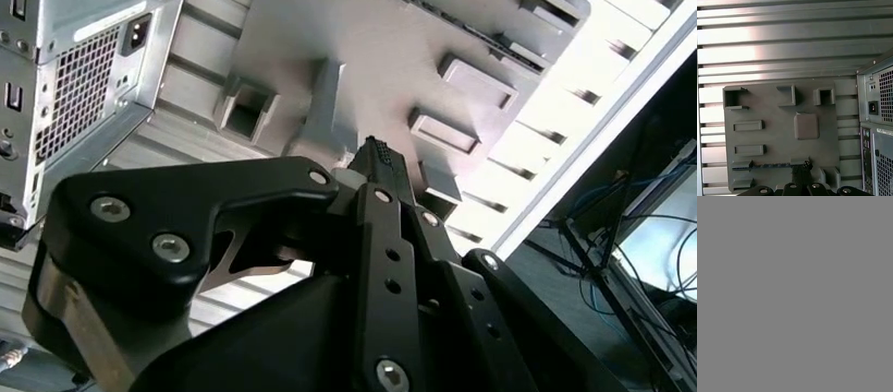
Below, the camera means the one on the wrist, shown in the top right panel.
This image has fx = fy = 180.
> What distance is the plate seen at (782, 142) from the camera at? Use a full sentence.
The image puts the plate seen at (782, 142) at a depth of 34.1 cm.
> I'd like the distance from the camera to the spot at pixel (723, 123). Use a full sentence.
The image puts the spot at pixel (723, 123) at a depth of 35.1 cm.
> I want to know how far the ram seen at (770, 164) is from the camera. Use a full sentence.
The scene depth at the ram seen at (770, 164) is 33.1 cm.
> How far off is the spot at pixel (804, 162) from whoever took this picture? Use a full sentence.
The spot at pixel (804, 162) is at a depth of 32.6 cm.
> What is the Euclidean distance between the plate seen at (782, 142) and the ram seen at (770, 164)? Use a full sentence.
Going straight from the plate seen at (782, 142) to the ram seen at (770, 164) covers 4.6 cm.
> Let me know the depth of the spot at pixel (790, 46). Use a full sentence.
Along the camera's viewing axis, the spot at pixel (790, 46) is 36.0 cm out.
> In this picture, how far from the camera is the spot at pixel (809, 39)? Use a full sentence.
From the lens, the spot at pixel (809, 39) is about 36.1 cm away.
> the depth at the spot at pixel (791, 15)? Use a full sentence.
The spot at pixel (791, 15) appears at a camera distance of 36.3 cm.
